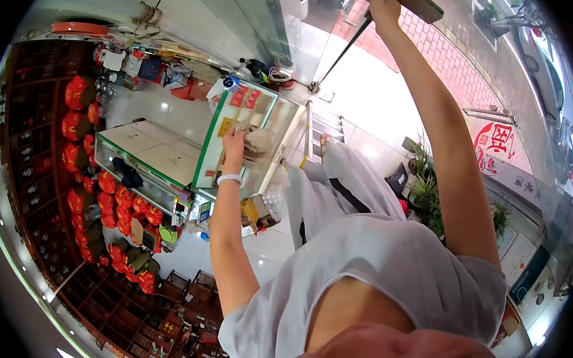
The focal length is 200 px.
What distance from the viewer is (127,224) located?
232.0cm

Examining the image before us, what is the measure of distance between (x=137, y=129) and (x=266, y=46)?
169.8 centimetres

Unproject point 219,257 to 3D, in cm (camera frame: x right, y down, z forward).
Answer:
(-12.4, 14.4, 33.5)

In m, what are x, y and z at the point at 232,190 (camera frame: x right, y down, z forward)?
(-0.120, 0.025, 0.433)

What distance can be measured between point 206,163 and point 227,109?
16.99 inches

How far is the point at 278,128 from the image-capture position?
1.700 metres

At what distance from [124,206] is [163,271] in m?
1.373

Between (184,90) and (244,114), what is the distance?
111.0 cm

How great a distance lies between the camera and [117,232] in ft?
7.275

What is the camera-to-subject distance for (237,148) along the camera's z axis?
0.487m

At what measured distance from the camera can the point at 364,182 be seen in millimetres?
574

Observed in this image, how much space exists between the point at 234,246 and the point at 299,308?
0.190 metres

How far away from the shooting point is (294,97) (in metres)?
2.037

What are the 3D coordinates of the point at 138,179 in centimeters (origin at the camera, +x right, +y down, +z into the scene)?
(-133.9, 0.5, 145.7)

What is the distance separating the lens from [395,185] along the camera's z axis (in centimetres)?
209.9

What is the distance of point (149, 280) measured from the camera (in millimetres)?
2491

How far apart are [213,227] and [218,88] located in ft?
5.859

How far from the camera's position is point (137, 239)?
2246 mm
